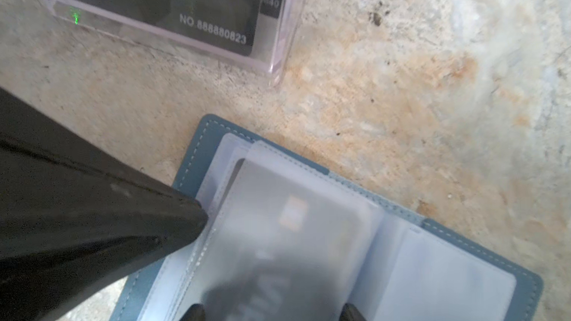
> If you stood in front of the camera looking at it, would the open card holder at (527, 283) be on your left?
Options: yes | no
yes
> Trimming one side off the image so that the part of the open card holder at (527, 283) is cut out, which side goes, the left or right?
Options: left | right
right
